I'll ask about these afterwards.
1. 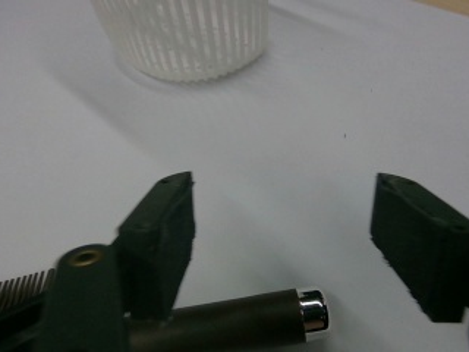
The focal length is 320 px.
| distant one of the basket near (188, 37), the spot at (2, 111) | spot at (2, 111) |
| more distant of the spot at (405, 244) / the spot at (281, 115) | spot at (281, 115) |
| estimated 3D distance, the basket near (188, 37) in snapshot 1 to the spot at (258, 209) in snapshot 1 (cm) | 11.1 |
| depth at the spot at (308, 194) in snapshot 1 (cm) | 16.2 |
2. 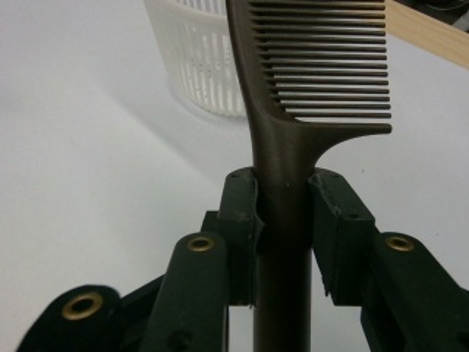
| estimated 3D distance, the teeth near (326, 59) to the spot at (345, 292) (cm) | 5.8 |
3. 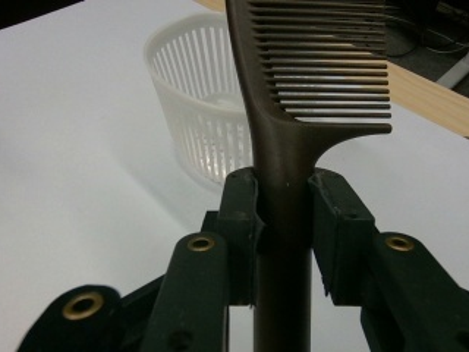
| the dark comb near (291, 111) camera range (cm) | 8.0 |
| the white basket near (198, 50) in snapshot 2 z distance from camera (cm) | 21.5 |
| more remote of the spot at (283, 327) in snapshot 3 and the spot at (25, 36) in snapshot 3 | spot at (25, 36) in snapshot 3 |
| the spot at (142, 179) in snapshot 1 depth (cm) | 17.9 |
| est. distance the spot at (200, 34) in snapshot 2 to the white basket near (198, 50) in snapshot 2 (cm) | 1.5 |
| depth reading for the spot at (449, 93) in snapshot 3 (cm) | 36.4 |
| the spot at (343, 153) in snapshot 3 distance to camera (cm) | 29.0 |
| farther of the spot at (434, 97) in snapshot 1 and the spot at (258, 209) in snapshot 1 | spot at (434, 97) in snapshot 1 |
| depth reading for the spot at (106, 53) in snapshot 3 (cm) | 41.0 |
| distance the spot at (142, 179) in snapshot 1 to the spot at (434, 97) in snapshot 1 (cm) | 18.4 |
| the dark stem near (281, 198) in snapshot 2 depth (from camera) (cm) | 8.4 |
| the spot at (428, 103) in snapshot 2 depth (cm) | 26.5 |
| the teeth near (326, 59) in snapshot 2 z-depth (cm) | 8.1 |
